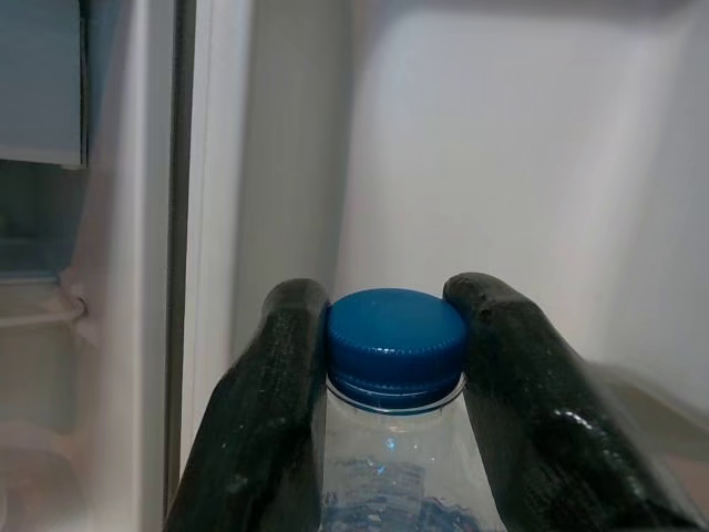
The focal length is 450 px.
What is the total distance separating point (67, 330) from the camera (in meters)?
0.334

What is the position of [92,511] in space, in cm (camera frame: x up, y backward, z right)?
(-17.5, -30.9, -18.2)

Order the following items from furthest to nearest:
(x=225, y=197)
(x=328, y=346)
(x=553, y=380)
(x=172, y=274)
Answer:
1. (x=172, y=274)
2. (x=225, y=197)
3. (x=328, y=346)
4. (x=553, y=380)

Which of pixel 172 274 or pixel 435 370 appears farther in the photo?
pixel 172 274

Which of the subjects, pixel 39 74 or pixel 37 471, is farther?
pixel 37 471

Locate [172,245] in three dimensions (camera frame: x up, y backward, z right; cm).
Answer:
(0.8, -24.4, -9.9)

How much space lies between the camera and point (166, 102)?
22.4cm

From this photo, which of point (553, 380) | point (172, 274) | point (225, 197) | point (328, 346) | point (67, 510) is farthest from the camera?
point (67, 510)

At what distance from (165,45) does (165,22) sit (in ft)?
0.034

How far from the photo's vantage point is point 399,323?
0.281ft

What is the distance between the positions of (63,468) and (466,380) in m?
0.398

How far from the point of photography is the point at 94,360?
0.962 feet

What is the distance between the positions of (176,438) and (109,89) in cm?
20.8

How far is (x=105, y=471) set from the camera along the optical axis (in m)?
0.289

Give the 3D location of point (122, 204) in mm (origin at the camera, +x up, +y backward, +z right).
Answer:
(31, -247, -128)

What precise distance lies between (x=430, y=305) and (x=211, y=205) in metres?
0.105

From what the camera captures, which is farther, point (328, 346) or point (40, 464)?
point (40, 464)

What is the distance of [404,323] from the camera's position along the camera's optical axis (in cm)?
8.6

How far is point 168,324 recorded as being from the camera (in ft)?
0.835

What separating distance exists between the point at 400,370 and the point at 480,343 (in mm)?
15

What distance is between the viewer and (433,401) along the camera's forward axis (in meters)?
0.080

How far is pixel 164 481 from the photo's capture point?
273 mm

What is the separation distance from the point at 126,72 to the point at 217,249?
0.436 feet
